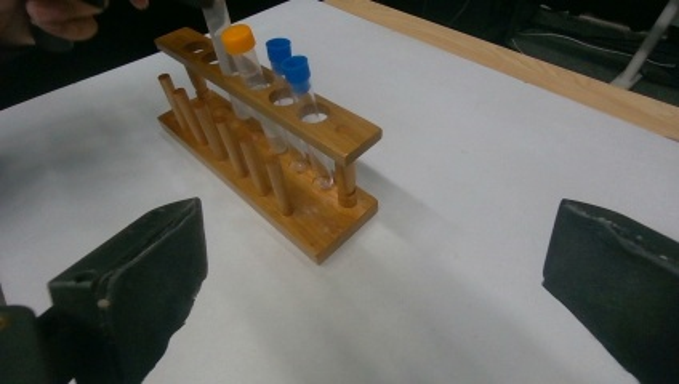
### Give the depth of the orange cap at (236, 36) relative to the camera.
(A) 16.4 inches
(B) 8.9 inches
B

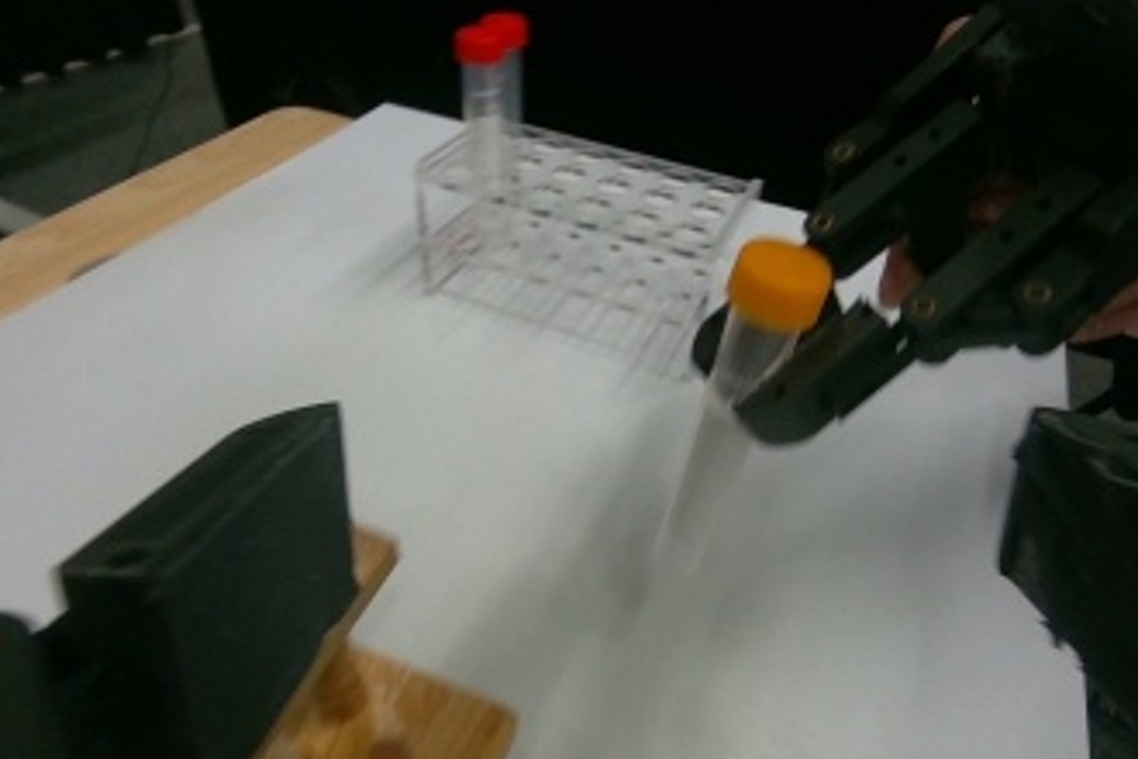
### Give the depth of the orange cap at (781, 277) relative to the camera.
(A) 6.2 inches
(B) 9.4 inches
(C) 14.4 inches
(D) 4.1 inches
A

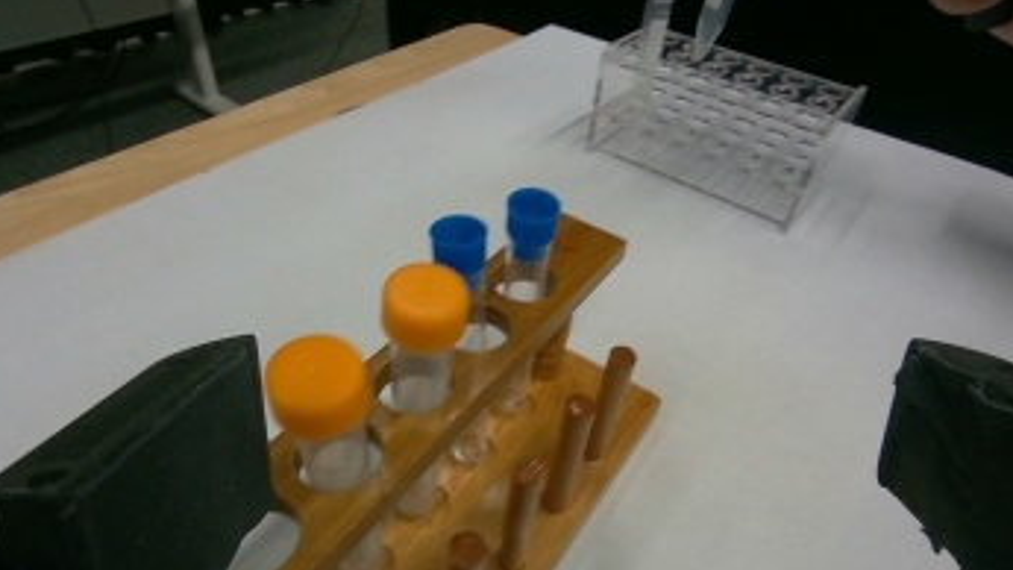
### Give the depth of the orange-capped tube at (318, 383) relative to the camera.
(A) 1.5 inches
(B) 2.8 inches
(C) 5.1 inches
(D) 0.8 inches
C

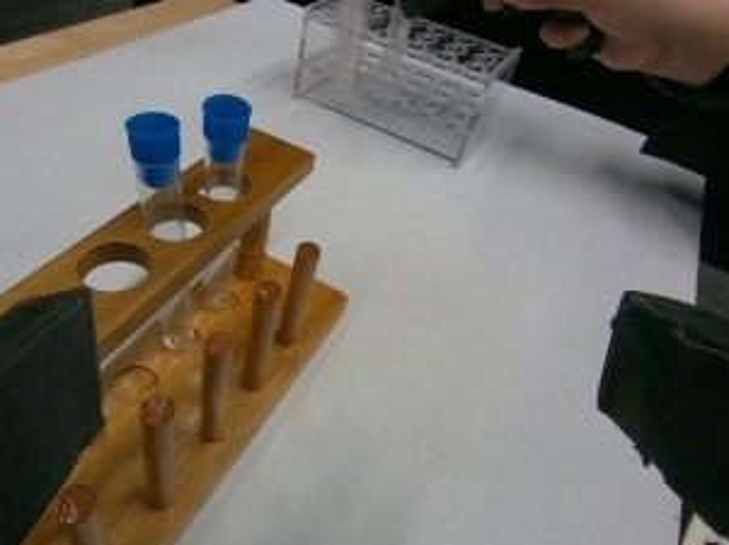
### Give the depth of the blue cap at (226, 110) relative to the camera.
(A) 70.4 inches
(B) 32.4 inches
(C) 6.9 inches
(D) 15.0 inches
C

